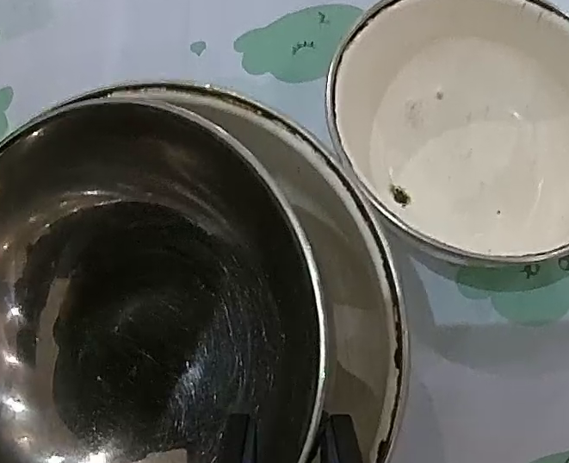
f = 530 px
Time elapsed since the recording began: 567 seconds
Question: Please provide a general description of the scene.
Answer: A shiny metal bowl rests in a larger off-white dish with a dark, worn rim, and a separate off-white bowl lies at the upper right. They are on a pale surface decorated with green shapes. Dark tips, apparently those of the gripper, are visible at the bottom edge.

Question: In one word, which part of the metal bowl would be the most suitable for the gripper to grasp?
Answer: Rim

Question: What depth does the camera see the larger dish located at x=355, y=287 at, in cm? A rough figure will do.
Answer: 13 centimetres

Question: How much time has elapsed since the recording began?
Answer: 567 seconds

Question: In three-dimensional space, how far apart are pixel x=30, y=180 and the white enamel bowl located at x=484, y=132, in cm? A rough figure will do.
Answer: 17 centimetres

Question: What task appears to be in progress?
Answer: The gripper appears to be stacking or unstacking dishware.

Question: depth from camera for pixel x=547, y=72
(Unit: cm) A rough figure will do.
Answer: 18 centimetres

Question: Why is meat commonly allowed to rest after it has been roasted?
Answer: Resting helps the meat retain its juices when it is carved.

